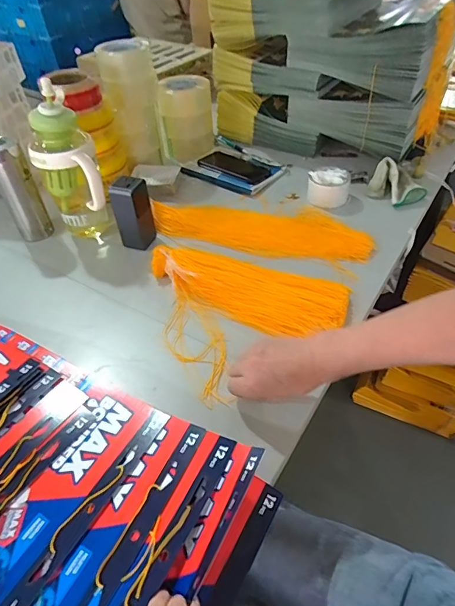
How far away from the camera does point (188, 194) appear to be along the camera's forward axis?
929mm

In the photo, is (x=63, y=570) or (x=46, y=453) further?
(x=46, y=453)

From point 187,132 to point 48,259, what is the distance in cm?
45.5

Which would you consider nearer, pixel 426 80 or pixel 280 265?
pixel 280 265

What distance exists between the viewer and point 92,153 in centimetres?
71.5

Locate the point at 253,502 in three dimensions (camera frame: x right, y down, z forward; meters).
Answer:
(0.027, 0.206, 0.444)

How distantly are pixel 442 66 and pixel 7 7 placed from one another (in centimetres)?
167.6

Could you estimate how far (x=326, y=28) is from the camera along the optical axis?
2.700ft

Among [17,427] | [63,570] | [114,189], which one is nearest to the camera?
[63,570]

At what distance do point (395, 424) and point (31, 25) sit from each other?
6.521 feet

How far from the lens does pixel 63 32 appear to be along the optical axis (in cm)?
165.4

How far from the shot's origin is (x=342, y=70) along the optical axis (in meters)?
0.836

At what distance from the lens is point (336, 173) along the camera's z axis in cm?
84.2

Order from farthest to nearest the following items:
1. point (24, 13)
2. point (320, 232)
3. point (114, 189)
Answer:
point (24, 13) → point (320, 232) → point (114, 189)

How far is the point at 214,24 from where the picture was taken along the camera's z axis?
35.87 inches

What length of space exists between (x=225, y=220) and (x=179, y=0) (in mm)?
1467

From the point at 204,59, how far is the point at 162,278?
0.829 m

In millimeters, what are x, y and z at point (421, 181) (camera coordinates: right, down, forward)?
(403, -252, 870)

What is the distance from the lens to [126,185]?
0.714m

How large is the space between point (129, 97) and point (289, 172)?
0.375m

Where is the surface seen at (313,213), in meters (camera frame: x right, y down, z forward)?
(0.173, -0.178, 0.842)

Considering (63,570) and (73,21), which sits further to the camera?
(73,21)

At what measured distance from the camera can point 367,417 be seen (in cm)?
131.0
